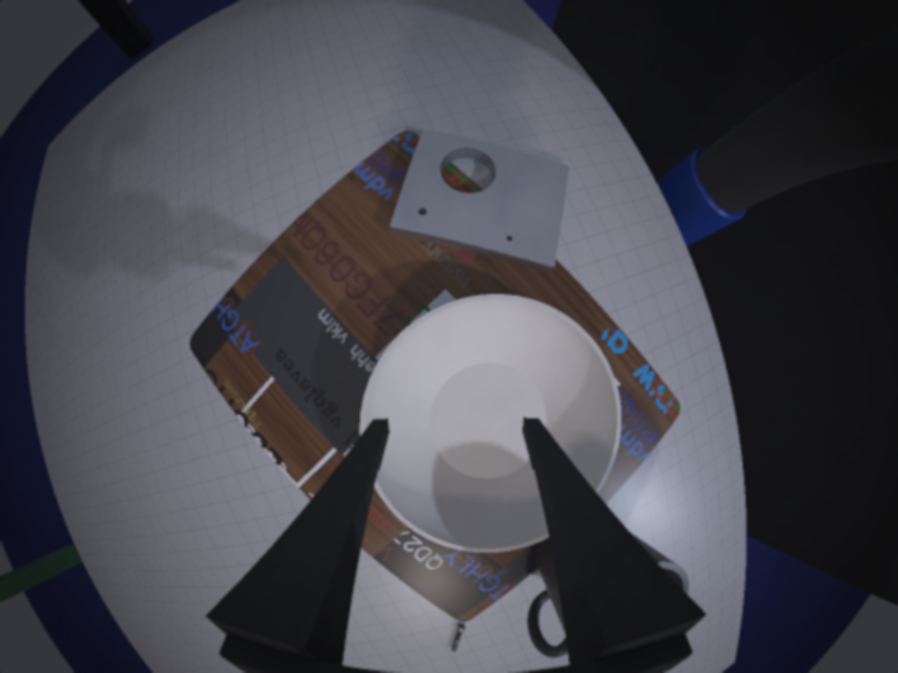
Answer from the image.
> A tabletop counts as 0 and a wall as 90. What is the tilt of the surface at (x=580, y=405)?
Approx. 40 degrees.
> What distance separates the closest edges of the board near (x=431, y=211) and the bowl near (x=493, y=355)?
Approx. 4.6 cm.
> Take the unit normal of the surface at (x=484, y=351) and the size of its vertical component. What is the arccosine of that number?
Approx. 32 degrees.
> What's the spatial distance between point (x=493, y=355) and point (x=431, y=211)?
Approx. 12.1 cm.
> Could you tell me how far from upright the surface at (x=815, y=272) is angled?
Approx. 0 degrees.
